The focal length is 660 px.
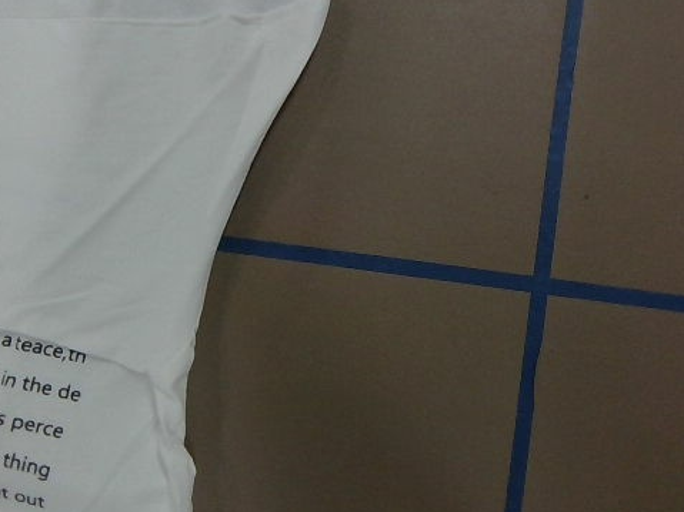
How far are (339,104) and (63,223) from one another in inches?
7.25

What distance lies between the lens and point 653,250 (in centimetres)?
40.7

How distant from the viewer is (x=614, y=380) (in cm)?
40.6

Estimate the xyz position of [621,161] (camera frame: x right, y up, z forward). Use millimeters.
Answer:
(170, 58, 407)

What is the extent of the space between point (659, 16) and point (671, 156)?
87 mm

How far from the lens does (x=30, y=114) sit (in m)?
0.40

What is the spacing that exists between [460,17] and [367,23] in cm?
5.7

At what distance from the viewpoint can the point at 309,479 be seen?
403 millimetres

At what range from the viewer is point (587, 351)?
40.6cm

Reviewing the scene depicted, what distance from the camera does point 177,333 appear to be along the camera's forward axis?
1.291 ft

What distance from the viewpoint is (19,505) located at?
1.296 ft

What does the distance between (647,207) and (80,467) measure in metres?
0.38

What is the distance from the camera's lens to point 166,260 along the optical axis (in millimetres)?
395

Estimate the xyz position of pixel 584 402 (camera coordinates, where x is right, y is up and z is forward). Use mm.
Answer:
(144, -87, 406)

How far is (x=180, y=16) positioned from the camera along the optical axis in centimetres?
40.1

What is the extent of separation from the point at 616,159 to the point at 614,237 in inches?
1.88

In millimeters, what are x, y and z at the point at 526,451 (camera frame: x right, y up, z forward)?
(109, -116, 405)

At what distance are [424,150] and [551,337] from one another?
5.35 inches
